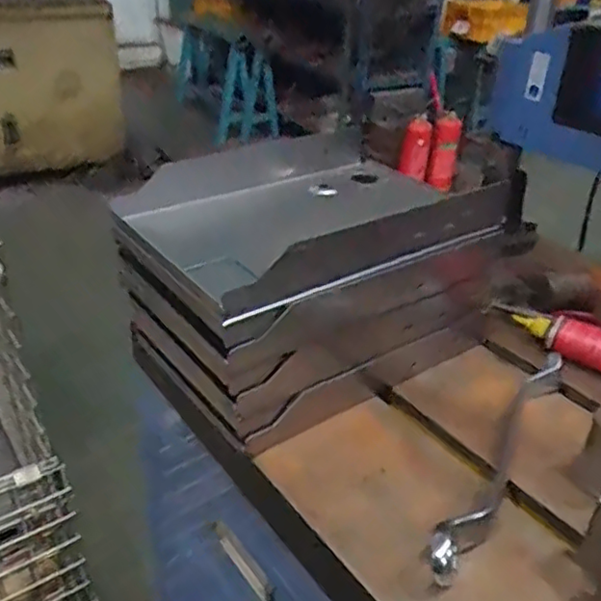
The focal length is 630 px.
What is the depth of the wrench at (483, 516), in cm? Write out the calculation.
Opposite edges: (563, 362), (434, 577)
Physical size across the line of sight ~ 20.5 cm
Size in the image = sqrt((563 - 434)**2 + (577 - 362)**2) = 251 px
Distance = focal length * physical size / size in the image = 630 * 20.5 / 251 = 51.5 cm
